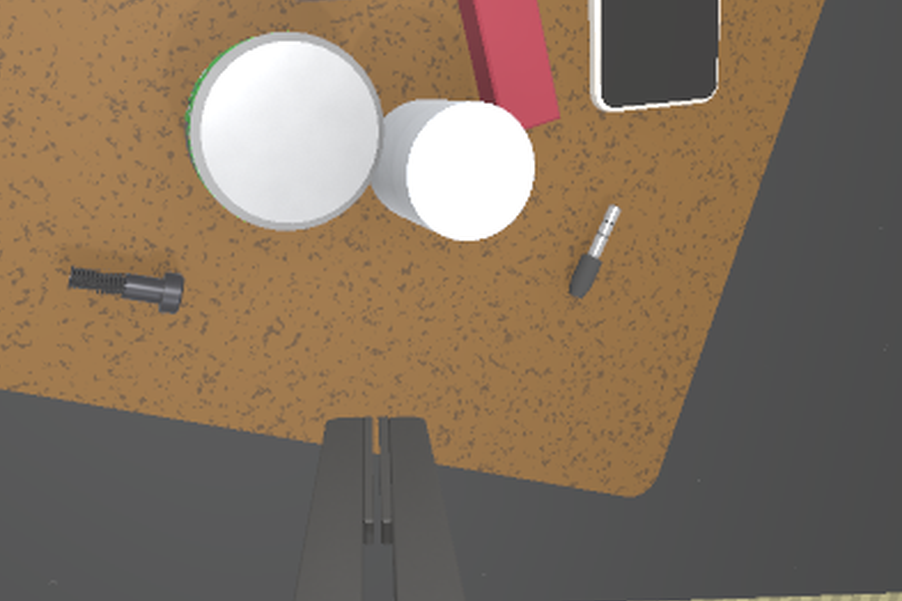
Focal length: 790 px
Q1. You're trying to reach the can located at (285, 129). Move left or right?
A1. Left.

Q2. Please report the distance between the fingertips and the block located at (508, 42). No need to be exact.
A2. About 11 inches.

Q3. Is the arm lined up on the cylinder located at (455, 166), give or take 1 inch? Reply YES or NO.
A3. NO.

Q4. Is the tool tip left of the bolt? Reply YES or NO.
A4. NO.

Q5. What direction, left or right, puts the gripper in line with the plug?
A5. Right.

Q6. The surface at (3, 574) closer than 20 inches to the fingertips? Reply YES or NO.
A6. YES.

